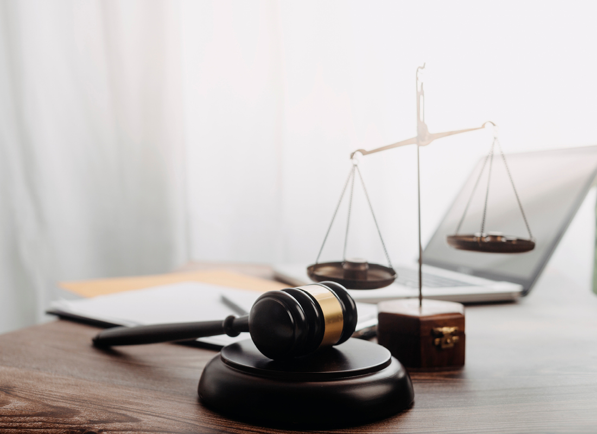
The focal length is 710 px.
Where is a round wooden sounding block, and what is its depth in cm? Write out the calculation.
Location: (306, 385)
Opposite edges: (198, 387), (412, 385)
Size in the image = sqrt((412 - 198)^2 + (387 - 385)^2) = 214 px
Actual size: about 13.7 cm
Depth = focal length * actual size / size in the image = 710 * 13.7 / 214 = 45.5 cm
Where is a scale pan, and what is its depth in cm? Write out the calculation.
Location: (490, 243)
Opposite edges: (447, 241), (534, 245)
Size in the image = sqrt((534 - 447)^2 + (245 - 241)^2) = 87 px
Actual size: about 7.1 cm
Depth = focal length * actual size / size in the image = 710 * 7.1 / 87 = 57.9 cm
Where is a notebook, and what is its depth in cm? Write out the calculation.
Location: (176, 307)
Opposite edges: (52, 305), (376, 310)
Size in the image = sqrt((376 - 52)^2 + (310 - 305)^2) = 324 px
Actual size: about 32.3 cm
Depth = focal length * actual size / size in the image = 710 * 32.3 / 324 = 70.8 cm
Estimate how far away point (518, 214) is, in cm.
89.7
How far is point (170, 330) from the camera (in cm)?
55.0
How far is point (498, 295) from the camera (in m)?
0.76
